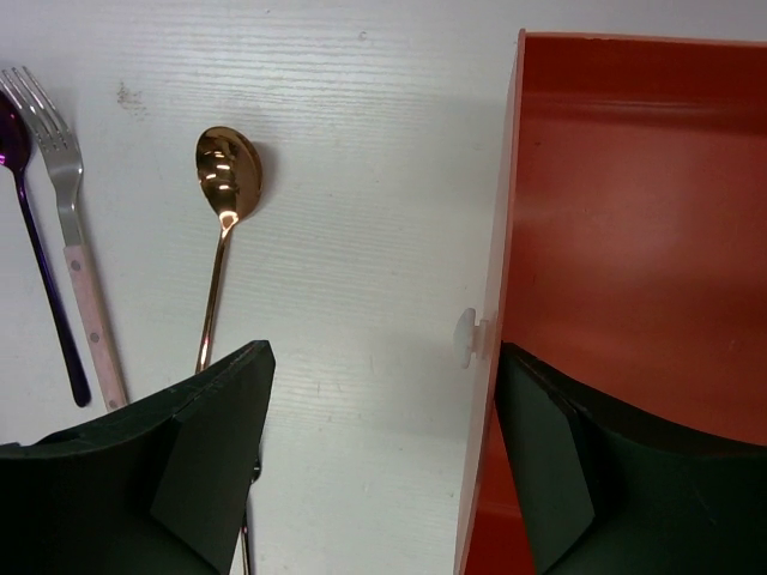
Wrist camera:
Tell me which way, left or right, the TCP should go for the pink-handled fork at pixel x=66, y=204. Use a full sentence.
Measured against the claw, the pink-handled fork at pixel x=66, y=204 lies left.

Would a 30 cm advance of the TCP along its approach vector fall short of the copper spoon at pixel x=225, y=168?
No

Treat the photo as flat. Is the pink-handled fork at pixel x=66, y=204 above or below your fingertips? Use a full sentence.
The pink-handled fork at pixel x=66, y=204 appears above the fingertips in the photo.

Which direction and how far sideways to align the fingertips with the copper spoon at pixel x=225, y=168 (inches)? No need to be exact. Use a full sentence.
The lateral offset of the copper spoon at pixel x=225, y=168 from the gripper fingertips is 3 in left.

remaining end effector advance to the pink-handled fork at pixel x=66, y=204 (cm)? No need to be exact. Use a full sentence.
The axial distance from the jaws to the pink-handled fork at pixel x=66, y=204 is 14 cm.

